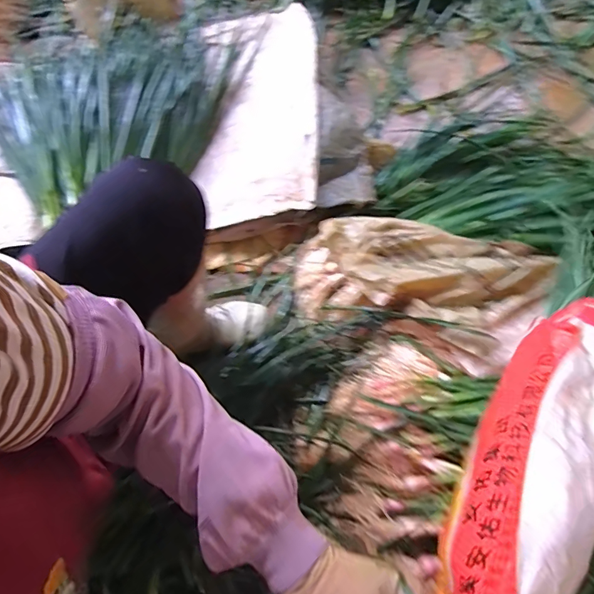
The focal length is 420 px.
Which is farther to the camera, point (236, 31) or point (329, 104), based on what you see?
point (236, 31)

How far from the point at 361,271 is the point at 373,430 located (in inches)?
9.47

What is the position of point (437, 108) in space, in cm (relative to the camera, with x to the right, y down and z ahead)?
(34.0, -46.0, 102.2)

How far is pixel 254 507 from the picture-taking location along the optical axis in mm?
290

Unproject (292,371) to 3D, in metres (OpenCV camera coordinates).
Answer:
(-0.010, 0.124, 0.728)

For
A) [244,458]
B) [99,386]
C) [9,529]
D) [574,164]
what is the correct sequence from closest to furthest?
[9,529], [99,386], [244,458], [574,164]

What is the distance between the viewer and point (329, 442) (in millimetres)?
669

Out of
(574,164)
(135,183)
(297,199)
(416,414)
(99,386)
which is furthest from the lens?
(574,164)

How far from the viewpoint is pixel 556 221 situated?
72.9cm

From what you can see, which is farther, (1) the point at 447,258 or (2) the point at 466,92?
(2) the point at 466,92

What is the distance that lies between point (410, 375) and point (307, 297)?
0.230 m

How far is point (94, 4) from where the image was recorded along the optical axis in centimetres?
89.4

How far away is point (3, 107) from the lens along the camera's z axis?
892mm

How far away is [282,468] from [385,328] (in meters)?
0.459

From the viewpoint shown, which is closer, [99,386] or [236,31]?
[99,386]

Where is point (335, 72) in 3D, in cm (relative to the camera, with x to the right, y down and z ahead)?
(9.9, -58.6, 107.0)

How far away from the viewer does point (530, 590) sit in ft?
0.905

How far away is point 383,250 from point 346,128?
0.318 meters

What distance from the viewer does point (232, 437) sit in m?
0.310

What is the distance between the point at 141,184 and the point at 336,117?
59.9cm

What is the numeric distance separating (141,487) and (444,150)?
831 millimetres

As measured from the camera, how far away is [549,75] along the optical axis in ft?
3.493

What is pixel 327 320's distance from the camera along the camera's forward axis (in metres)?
0.753
